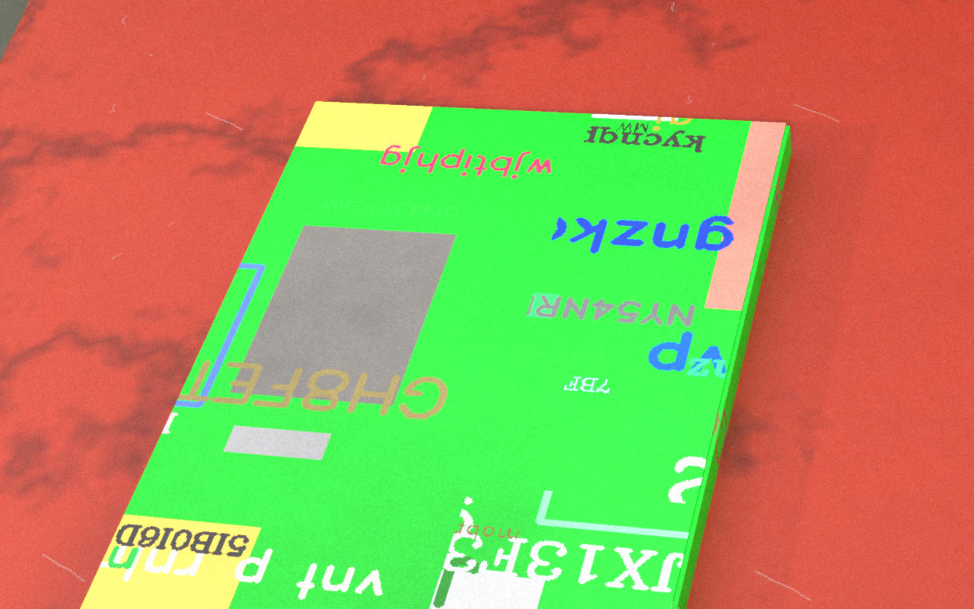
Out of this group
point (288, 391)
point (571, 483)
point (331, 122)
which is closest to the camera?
point (571, 483)

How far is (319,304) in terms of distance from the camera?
1.920 feet

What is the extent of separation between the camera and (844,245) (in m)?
0.590

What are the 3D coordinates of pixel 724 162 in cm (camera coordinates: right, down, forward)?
(6.1, -3.6, 60.5)

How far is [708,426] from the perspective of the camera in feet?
1.760

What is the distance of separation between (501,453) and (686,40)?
17.2 cm

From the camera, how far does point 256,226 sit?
626 mm

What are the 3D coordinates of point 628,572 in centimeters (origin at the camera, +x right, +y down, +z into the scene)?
(3.0, 5.7, 50.8)

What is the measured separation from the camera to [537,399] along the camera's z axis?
0.550m

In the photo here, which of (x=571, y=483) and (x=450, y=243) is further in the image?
(x=450, y=243)

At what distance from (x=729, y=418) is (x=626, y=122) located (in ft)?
0.347

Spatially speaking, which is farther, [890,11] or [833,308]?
[890,11]

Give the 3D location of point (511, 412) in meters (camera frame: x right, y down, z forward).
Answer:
(0.006, 0.025, 0.548)

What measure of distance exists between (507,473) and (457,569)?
29 millimetres

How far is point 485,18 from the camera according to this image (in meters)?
0.682

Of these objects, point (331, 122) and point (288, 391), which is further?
point (331, 122)

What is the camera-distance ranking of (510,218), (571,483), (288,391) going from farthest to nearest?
(510,218) → (288,391) → (571,483)

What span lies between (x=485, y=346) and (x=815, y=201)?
0.099 meters

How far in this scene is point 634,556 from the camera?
1.675ft

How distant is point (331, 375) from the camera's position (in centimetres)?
56.5

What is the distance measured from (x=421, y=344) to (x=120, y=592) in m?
0.097

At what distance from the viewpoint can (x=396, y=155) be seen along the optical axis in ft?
2.050

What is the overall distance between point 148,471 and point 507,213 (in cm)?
11.6
